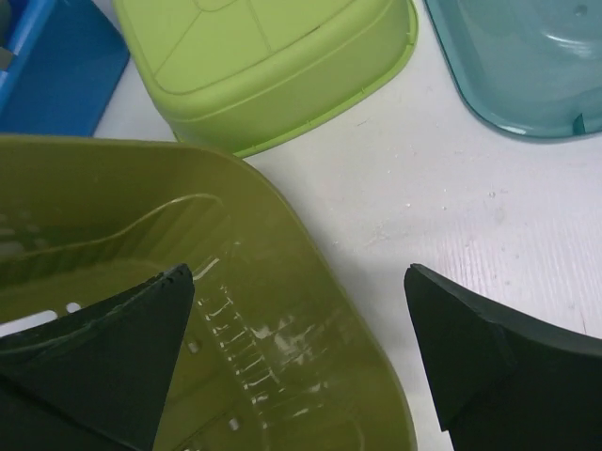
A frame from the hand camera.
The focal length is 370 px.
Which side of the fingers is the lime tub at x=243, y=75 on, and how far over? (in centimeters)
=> 4.8 centimeters left
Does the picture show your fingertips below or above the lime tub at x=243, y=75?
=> Below
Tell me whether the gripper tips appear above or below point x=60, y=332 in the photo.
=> Above
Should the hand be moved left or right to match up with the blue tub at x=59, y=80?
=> Left
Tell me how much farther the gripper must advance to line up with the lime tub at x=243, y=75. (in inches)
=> 8.0 inches
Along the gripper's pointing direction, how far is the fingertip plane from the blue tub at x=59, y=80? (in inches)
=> 9.9 inches
